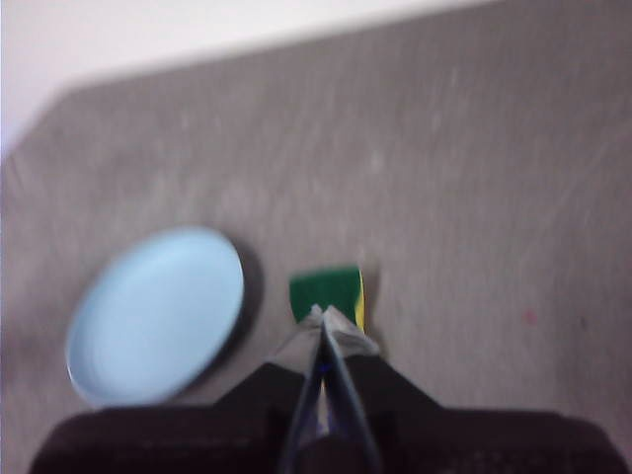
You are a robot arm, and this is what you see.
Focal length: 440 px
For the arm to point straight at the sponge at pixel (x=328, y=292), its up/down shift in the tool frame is 11 cm down.
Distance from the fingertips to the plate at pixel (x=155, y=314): 39 cm.
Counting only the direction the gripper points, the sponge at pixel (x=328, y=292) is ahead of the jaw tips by 23 cm.
